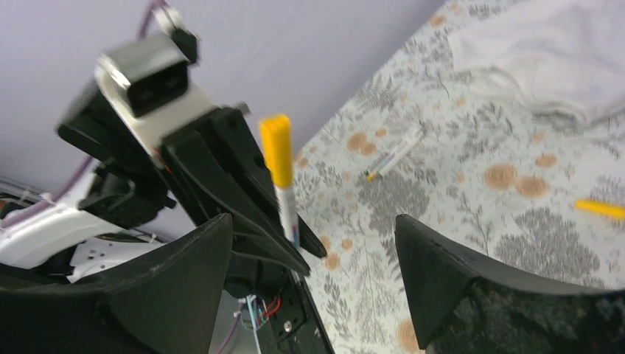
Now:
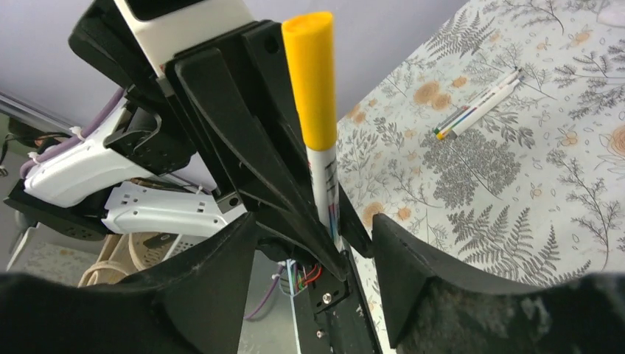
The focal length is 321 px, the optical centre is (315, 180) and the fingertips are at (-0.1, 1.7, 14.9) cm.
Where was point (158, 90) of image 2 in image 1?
[146, 164]
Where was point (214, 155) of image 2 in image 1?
[196, 205]
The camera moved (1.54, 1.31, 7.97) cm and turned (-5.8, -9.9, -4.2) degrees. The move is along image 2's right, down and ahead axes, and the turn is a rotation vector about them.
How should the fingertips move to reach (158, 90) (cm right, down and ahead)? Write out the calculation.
In image 1: (146, 164)
Lens distortion: small
Without the rotation = (146, 164) rotated by (5.8, 9.9, 4.2) degrees = (213, 124)
Parallax in x = 213 - 158 = 55 px
Pixels from centre = 213 - 315 = -102 px
Depth = (focal length · move right - pixels from centre · move ahead) / parallax = (321 · 1.54 - (-102) · 7.97) / 55 = (494.34 - (-812.94)) / 55 = 1307.28 / 55 = 23.8 cm
Right of the camera ≈ -11.8 cm
Down from the camera ≈ -6.8 cm
From the fingertips = (right, down, depth) - fingertips = (-11.8, -6.8, 23.8) - (-0.1, 1.7, 14.9) = (-11.7, -8.5, 8.9) cm
Between the fingers? no
